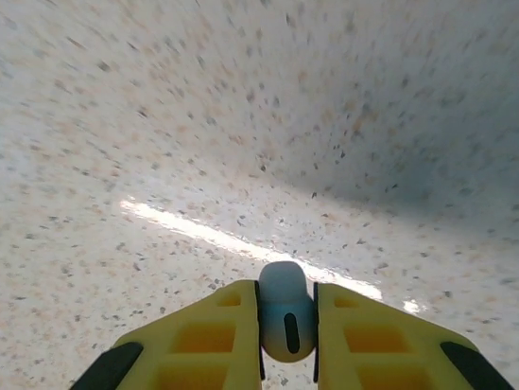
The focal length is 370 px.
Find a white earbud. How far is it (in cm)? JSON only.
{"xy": [287, 323], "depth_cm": 8.3}
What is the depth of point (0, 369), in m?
0.19
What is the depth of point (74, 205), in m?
0.16
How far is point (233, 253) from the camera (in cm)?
15.2
